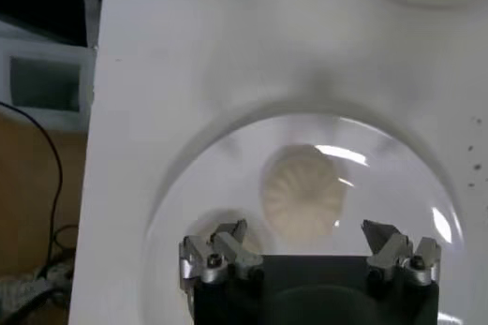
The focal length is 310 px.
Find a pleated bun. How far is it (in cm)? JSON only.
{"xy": [303, 191], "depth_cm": 30.8}
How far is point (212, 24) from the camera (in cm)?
30.6
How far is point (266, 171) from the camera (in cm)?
30.3
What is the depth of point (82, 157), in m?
0.96
